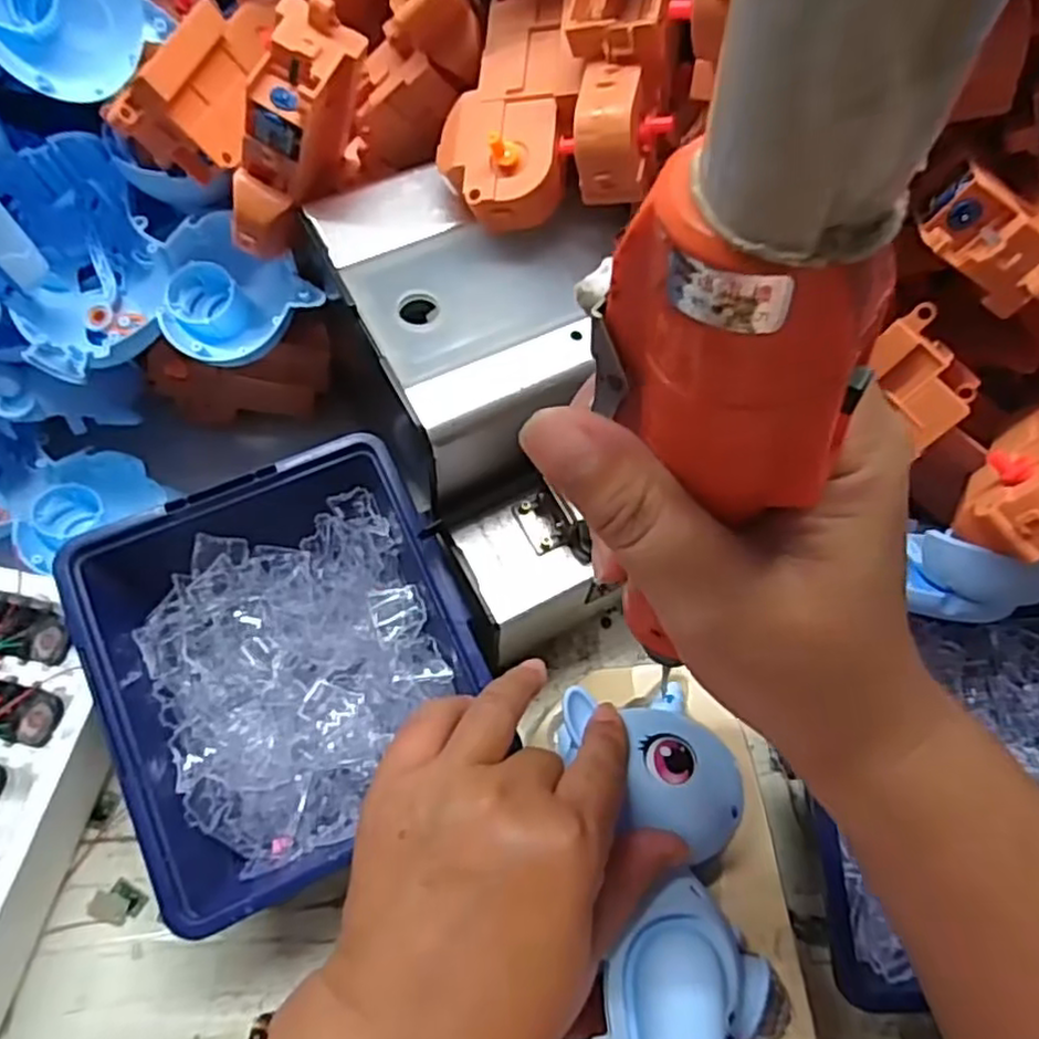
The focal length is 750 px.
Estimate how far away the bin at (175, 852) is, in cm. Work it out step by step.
Endpoints: (203, 491), (344, 866)
Actual size ≈ 17.3 cm
Apparent size = √((344 - 203)² + (866 - 491)²) = 401 px
Depth = focal length × actual size / apparent size = 750 × 17.3 / 401 = 32.4 cm
